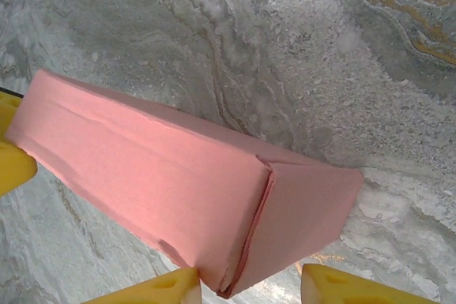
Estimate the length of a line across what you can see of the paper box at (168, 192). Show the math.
True size ~ 17.3 cm
Edges: (8, 138), (325, 245)
Size in pixels = sqrt((325 - 8)**2 + (245 - 138)**2) = 335 px
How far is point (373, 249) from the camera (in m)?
0.164
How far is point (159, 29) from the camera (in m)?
0.262
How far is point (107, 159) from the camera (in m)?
0.119
